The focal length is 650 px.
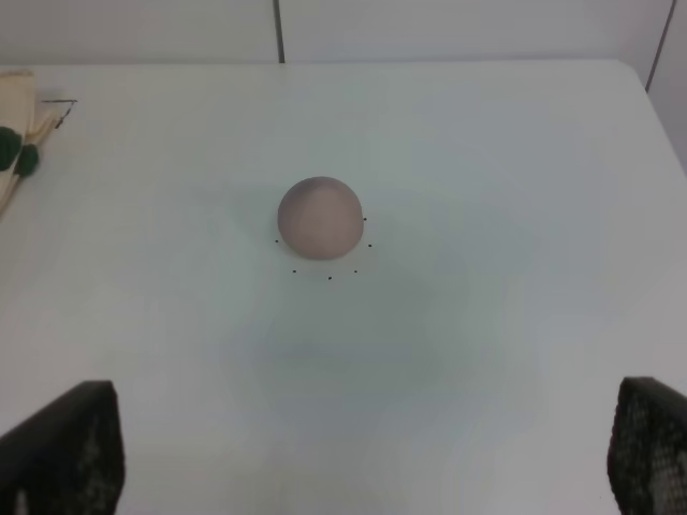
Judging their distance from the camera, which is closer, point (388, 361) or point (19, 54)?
point (388, 361)

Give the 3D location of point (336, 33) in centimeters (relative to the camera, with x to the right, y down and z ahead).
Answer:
(-1.0, -23.5, 68.6)

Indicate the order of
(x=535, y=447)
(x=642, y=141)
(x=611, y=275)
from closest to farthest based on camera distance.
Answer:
(x=535, y=447)
(x=611, y=275)
(x=642, y=141)

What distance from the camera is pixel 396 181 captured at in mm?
559

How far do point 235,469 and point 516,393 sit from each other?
0.594 ft

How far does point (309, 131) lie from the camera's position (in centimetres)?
60.9

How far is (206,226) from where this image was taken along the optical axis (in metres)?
0.52

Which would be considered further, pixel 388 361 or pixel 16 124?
pixel 16 124

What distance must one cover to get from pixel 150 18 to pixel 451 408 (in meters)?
0.51

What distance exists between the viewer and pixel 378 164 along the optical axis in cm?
57.6

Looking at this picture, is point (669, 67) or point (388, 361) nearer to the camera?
point (388, 361)

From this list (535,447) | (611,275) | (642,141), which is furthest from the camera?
(642,141)

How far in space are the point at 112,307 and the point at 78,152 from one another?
0.19 meters

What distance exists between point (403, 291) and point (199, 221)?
175 millimetres

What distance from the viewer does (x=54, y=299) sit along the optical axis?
0.47 metres

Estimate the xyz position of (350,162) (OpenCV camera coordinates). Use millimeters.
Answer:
(4, -85, 577)

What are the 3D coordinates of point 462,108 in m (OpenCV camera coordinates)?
(0.112, -0.145, 0.634)

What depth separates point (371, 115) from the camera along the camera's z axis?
0.63 metres

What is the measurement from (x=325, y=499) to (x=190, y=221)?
0.830 feet

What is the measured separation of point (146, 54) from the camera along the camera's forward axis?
707 mm

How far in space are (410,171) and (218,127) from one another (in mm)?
187

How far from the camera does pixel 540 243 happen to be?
1.679 ft

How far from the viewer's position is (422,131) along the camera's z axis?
609 mm
